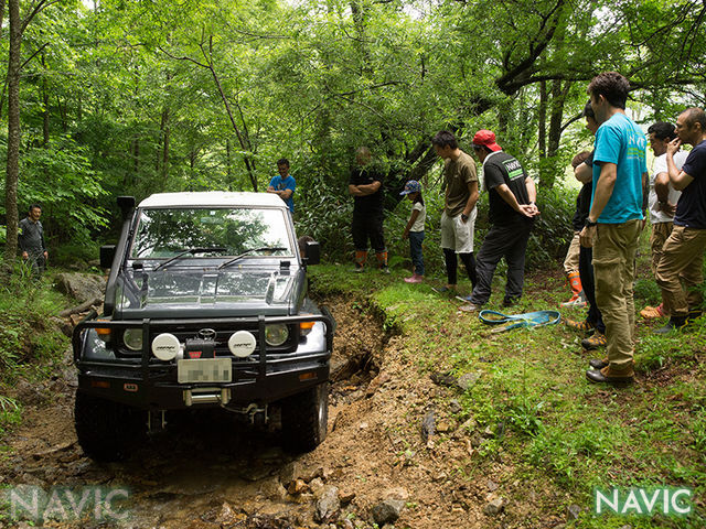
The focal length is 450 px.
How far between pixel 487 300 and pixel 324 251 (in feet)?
14.8

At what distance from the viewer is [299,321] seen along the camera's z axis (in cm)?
313

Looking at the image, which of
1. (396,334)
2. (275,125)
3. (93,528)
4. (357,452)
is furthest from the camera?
(275,125)

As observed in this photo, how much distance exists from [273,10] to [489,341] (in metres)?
13.7

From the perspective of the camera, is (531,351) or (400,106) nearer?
(531,351)

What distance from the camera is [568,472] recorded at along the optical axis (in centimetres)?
236

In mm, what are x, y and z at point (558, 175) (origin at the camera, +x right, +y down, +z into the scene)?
(4422, -1909, 9680)

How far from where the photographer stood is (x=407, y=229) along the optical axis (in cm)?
709

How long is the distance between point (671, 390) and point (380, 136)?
220 inches

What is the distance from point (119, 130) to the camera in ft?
42.5

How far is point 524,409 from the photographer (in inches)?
117

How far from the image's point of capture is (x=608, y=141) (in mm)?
2969

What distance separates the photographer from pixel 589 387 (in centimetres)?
317

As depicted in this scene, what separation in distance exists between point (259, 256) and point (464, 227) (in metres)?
2.77

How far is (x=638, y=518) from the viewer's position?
2.02 m

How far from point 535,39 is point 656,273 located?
5589 mm

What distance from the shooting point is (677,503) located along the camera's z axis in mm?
2043

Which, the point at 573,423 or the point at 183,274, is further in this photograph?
the point at 183,274

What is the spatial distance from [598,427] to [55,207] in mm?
11968

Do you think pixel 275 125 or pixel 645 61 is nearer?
pixel 645 61

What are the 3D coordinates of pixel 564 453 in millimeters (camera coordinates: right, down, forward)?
(1171, 1049, 2496)

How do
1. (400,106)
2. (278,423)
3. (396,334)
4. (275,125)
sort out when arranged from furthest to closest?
(275,125), (400,106), (396,334), (278,423)

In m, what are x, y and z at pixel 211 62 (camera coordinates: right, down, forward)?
(-3.66, -5.23, 11.64)
